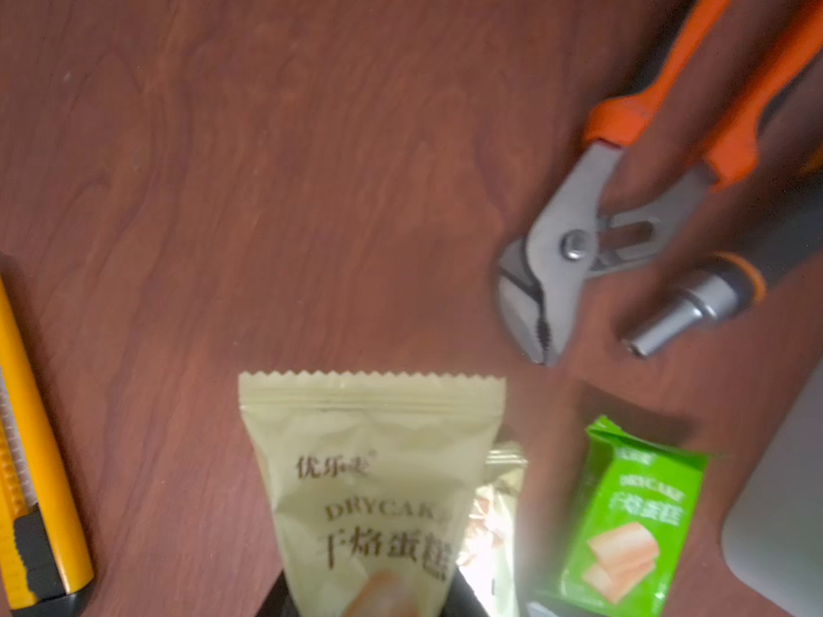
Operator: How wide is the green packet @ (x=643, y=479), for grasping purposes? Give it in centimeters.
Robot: Approximately 4.4 cm.
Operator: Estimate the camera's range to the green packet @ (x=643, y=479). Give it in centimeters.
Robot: 15.4 cm from the camera.
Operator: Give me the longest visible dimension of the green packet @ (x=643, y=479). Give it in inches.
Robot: That's around 2.7 in.
